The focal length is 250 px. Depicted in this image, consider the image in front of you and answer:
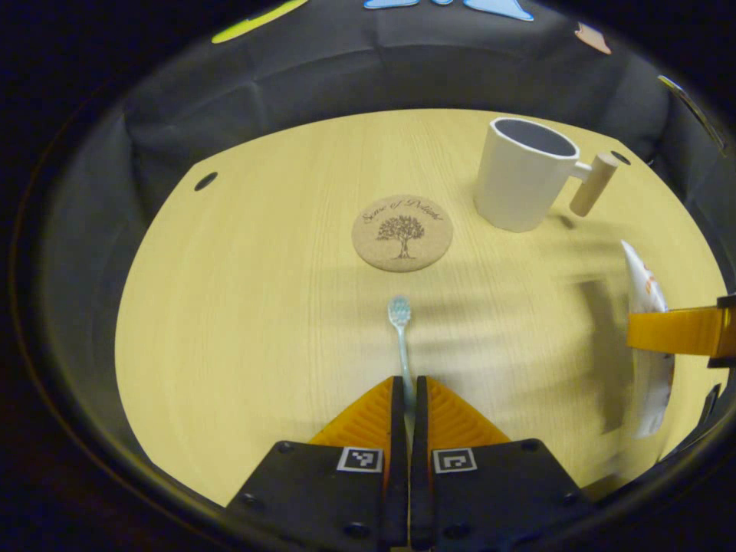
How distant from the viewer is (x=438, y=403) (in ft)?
0.33

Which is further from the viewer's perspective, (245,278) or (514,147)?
(245,278)

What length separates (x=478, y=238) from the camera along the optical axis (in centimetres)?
20.8

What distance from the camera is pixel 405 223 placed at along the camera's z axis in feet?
0.73

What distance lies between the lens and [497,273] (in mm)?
189

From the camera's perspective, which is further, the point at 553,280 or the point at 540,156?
the point at 553,280

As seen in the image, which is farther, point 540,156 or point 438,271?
point 438,271

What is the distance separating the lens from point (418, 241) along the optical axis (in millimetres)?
210

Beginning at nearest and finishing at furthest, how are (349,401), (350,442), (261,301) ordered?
1. (350,442)
2. (349,401)
3. (261,301)

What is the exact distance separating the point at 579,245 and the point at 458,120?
0.31 metres

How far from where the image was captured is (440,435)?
0.08 meters

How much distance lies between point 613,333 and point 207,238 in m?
0.49

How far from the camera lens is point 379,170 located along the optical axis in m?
0.27

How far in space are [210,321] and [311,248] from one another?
0.15 meters

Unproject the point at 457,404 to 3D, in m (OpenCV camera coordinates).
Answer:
(0.041, 0.072, 0.099)

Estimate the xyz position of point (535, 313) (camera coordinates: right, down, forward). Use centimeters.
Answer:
(13.7, 3.5, 16.6)

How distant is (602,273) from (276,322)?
32.8 cm

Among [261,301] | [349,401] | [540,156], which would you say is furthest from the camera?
[261,301]

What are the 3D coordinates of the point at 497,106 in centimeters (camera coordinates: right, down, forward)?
(26.2, -44.0, 36.6)

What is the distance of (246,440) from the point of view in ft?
0.52

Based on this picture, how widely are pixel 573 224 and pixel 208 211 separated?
50.0 cm

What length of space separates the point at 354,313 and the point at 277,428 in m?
0.14

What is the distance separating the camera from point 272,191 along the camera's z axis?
29.3 cm
